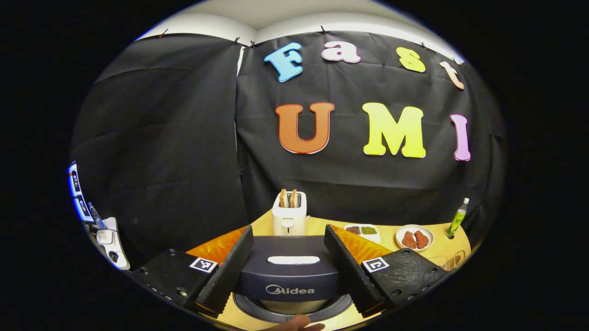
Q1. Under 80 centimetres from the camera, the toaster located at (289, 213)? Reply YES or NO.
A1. YES.

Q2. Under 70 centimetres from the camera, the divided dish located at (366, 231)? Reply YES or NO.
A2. YES.

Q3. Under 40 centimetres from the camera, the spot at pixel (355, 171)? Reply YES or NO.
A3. NO.

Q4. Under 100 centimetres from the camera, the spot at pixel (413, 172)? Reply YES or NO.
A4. YES.

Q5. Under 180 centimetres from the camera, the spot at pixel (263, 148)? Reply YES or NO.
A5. YES.

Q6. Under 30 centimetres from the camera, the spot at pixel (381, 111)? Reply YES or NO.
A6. NO.

